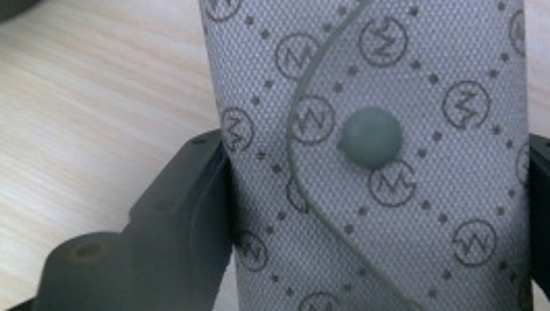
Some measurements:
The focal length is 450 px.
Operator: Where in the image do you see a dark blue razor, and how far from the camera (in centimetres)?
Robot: This photo doesn't show any dark blue razor.
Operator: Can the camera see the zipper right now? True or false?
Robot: False
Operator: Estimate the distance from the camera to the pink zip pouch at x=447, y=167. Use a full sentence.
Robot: The camera can't see the pink zip pouch from here.
Operator: Can the camera see the grey key pouch right now? True or false?
Robot: True
